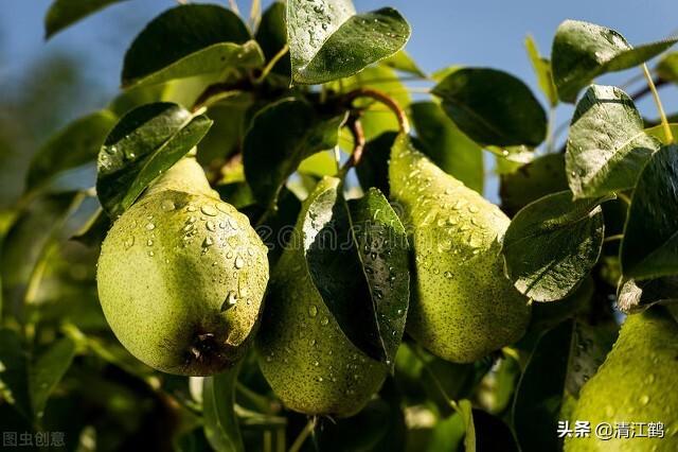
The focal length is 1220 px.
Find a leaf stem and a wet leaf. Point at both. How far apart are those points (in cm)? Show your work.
Leaf stem: pixel (659, 106), depth ≈ 56.0 cm
Wet leaf: pixel (358, 266), depth ≈ 52.4 cm
Gap in the image plane ≈ 15.7 cm
Depth gap = 56.0 - 52.4 = 3.6 cm
Distance = √(gap in the image plane² + depth gap²) = √(15.7² + 3.6²) = 16.1 cm
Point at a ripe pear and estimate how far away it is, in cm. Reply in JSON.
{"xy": [311, 336], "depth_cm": 52.2}
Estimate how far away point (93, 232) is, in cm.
64.1
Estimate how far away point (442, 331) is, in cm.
53.0
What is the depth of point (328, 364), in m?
0.52
